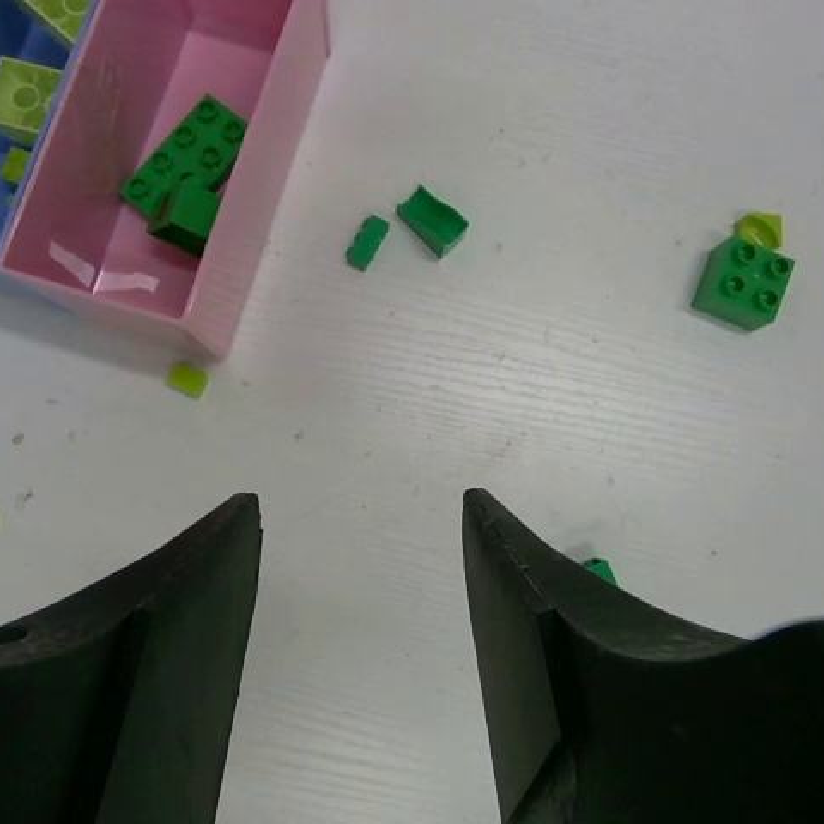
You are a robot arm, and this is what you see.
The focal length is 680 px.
### If this photo were mirrored left to right, would the dark green square brick located at 742,280 end up on the left half?
yes

### Moving the tray located at 213,296 away from the photo's centre by pushing: which side is the pusher on, right or left?
right

### To separate the dark green square brick located at 742,280 from the gripper, is it good advice to move the dark green square brick located at 742,280 toward the camera image's left?
no

### Does the part of the pink bin located at 201,71 lie within pixel columns 0 to width / 2?
yes

